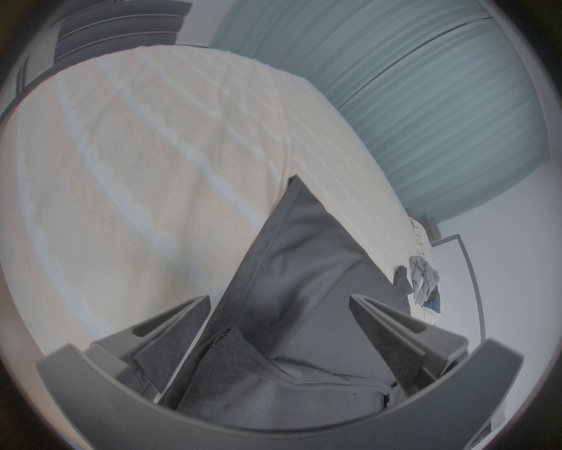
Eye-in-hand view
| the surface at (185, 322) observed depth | 0.058 meters |
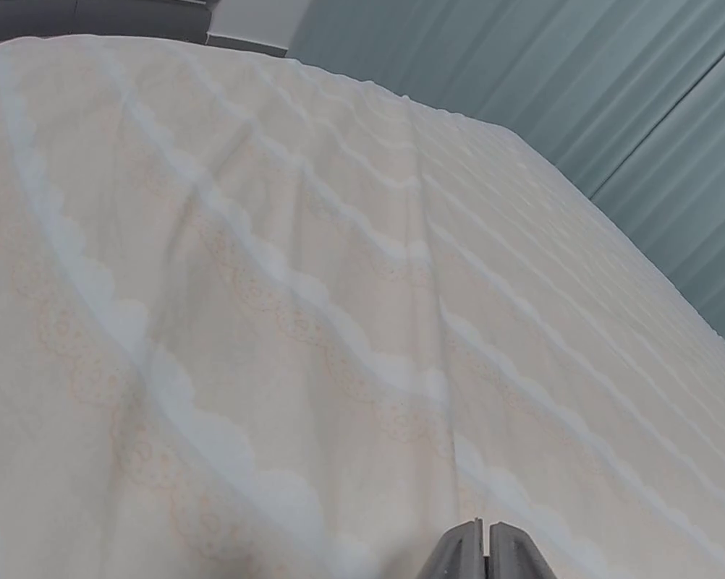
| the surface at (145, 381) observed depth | 0.120 meters |
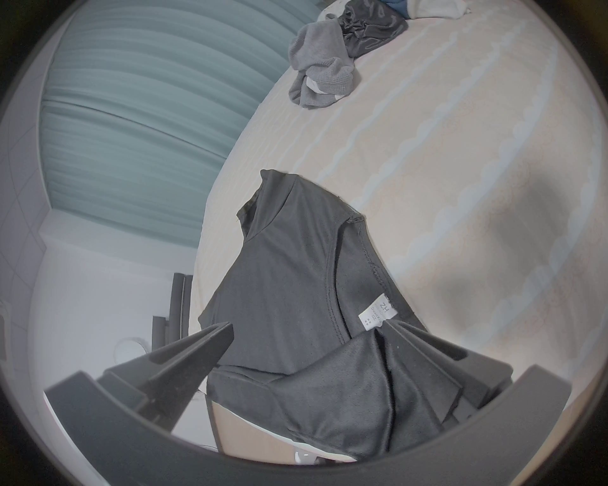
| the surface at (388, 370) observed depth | 0.099 meters |
